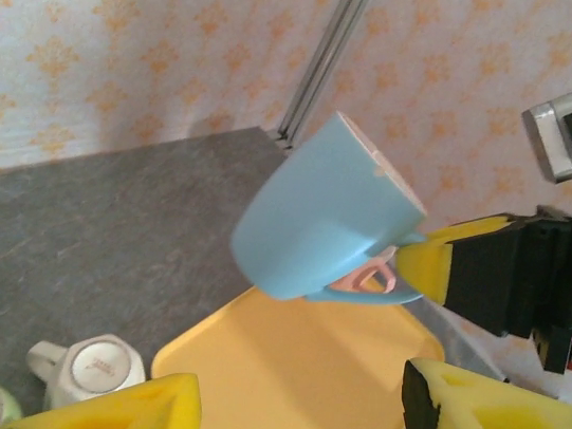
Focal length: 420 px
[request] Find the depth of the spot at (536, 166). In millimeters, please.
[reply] 625 millimeters
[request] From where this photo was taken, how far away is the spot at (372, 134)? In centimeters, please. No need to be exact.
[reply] 81 centimeters
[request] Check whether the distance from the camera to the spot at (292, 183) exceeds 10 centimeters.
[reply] yep
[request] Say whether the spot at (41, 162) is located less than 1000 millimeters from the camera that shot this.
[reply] yep
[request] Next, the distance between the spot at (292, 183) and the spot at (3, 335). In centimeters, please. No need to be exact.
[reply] 38 centimeters
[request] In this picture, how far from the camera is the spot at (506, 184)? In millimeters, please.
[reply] 661 millimeters
